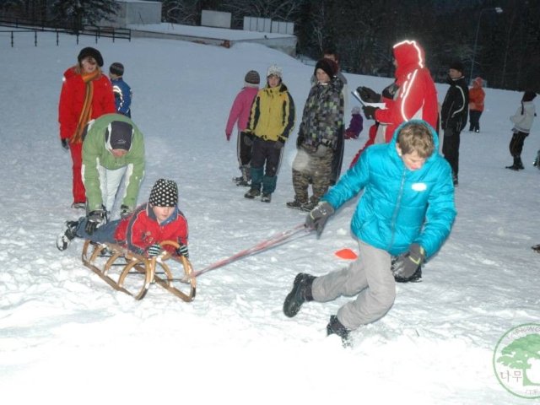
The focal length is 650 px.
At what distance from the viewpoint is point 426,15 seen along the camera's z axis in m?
71.2

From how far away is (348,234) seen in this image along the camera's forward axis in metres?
7.62

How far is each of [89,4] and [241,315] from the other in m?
47.0

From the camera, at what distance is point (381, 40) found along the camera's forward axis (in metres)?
68.1

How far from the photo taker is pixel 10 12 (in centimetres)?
5459

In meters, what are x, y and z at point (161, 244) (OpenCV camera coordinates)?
(-0.86, 0.33, 5.13)

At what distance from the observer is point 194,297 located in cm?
522

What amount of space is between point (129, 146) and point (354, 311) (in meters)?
2.77

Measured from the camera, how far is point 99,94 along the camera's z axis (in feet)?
25.6

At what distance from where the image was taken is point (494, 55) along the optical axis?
6919cm

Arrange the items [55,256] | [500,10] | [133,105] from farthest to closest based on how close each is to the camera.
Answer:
[500,10] → [133,105] → [55,256]

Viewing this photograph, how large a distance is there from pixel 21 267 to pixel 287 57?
36.1 meters

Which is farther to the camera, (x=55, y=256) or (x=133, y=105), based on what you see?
(x=133, y=105)

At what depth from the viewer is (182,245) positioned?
17.1 ft

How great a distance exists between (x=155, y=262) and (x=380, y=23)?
67444 mm

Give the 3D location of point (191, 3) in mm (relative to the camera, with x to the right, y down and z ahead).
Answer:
(-8561, -21797, 70812)

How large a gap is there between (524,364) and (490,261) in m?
2.79

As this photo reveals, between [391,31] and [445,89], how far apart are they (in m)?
39.5

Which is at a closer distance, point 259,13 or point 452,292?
point 452,292

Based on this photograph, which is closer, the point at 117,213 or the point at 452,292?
the point at 452,292

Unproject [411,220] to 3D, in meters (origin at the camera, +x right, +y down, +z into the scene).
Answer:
(0.95, 0.12, 4.33)

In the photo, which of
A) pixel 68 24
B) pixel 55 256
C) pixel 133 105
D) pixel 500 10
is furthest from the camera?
pixel 68 24

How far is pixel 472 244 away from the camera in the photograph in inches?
304
